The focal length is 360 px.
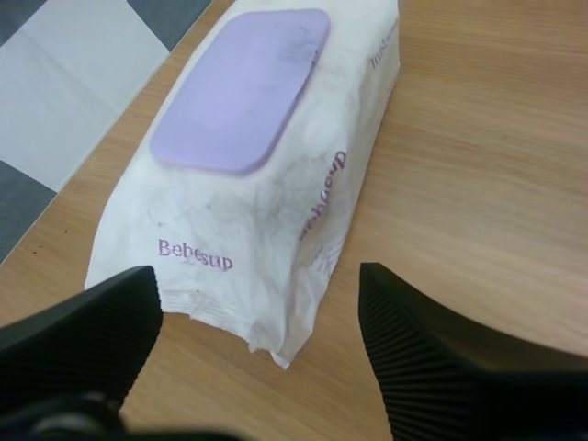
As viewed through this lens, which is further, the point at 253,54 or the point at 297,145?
the point at 253,54

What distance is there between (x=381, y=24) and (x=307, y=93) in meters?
0.07

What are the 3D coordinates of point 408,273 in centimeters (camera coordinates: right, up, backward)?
(6.0, -3.0, -19.9)

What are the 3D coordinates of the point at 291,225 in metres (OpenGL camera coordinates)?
(-0.004, -0.003, -0.154)

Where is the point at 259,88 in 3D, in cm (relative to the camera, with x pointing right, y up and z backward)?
(-2.0, 6.3, -17.3)

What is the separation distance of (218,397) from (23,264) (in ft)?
0.58

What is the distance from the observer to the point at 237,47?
19.3 cm

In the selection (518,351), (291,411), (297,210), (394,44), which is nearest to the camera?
(518,351)

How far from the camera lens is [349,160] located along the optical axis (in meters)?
0.18

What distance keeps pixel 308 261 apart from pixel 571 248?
0.14m

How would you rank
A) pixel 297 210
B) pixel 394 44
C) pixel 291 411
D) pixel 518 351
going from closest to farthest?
pixel 518 351, pixel 297 210, pixel 291 411, pixel 394 44

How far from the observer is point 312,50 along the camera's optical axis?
7.06 inches

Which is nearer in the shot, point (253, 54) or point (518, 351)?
point (518, 351)

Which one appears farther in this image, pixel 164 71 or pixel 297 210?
pixel 164 71

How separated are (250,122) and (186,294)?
0.302ft

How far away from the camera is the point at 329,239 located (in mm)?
191

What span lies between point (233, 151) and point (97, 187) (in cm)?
16.8

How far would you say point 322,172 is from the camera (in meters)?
0.17

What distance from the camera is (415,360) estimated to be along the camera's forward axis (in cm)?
7.6

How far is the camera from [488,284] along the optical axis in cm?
18.8

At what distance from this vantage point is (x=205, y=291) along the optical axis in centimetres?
17.8

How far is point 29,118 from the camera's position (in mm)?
252

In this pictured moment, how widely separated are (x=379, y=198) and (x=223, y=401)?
14.6cm
